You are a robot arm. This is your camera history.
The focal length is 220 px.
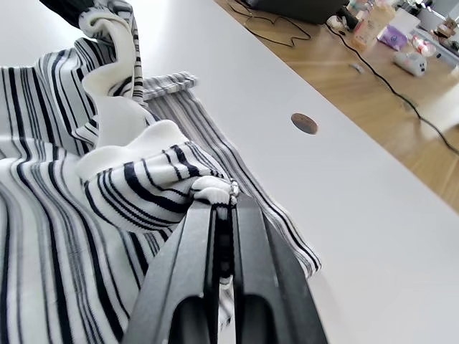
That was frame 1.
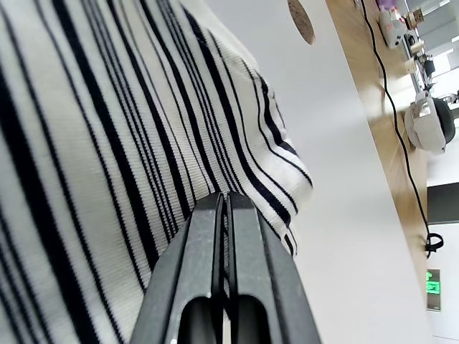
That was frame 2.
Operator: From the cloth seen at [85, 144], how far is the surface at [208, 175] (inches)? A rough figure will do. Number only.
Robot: 2
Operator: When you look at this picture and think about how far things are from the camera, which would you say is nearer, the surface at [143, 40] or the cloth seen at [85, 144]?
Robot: cloth seen at [85, 144]
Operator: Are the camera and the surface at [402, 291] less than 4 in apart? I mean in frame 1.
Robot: no
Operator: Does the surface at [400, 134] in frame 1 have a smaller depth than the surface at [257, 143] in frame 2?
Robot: no
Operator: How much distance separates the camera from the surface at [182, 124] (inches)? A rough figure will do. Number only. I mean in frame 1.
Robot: 10
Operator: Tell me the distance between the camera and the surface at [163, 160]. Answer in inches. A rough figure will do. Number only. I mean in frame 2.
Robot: 4
